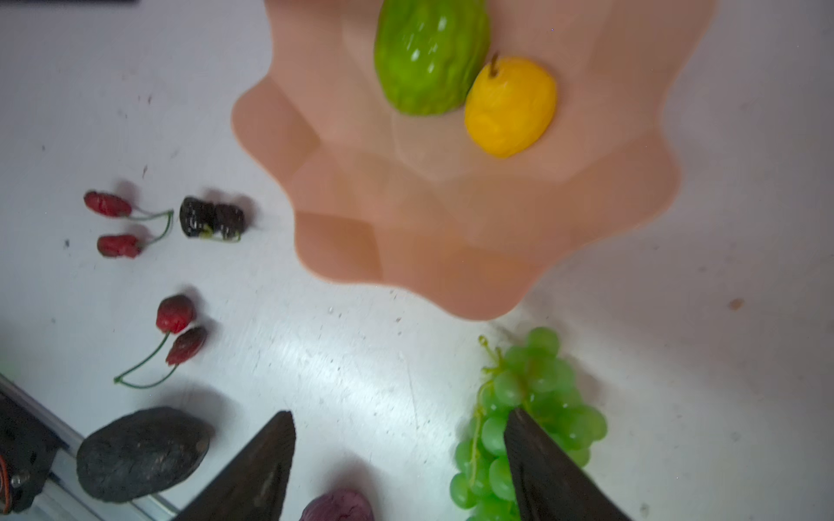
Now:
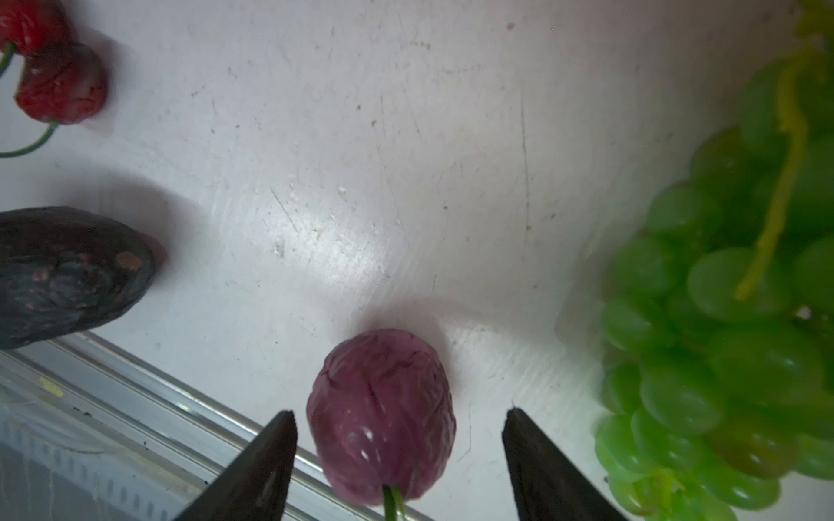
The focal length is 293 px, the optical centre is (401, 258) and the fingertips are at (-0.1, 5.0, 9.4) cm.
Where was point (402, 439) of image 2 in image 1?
out of view
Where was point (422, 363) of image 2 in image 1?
[356, 514]
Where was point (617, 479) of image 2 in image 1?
out of view
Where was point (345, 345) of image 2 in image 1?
[314, 502]
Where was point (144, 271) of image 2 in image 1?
[205, 449]
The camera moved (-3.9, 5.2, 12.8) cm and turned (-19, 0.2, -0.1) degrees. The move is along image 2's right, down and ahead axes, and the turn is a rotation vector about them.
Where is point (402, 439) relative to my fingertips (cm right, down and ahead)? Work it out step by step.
In image 1: out of view, so can't triangulate
Depth by eye ≈ 9.3 cm
Right of the camera ≈ 0.0 cm
Down from the camera ≈ 5.4 cm
Offset = (right, down, depth) − fingertips = (0.0, 5.4, 9.3) − (-0.1, 5.0, 9.4) = (0.1, 0.4, -0.1) cm
Between the fingers? yes
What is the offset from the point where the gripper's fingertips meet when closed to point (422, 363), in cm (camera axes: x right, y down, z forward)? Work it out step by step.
In image 1: (356, 514)
Lens distortion: small
Corrected for the turn = (356, 514) rotated by (19, -0.2, 0.1) degrees = (363, 377)
Shift in x = 363 − 422 = -59 px
Pixels from centre = 363 − 401 = -38 px
Depth = (focal length × move right − pixels from centre × move ahead) / shift = (293 × (-3.9) − (-38) × 12.8) / (-59) = (-1142.7 − (-486.4)) / (-59) = -656.3 / (-59) = 11.1 cm
Right of the camera ≈ 0.8 cm
Down from the camera ≈ 3.7 cm
Offset = (right, down, depth) − fingertips = (0.8, 3.7, 11.1) − (-0.1, 5.0, 9.4) = (0.9, -1.3, 1.7) cm
Between the fingers? no
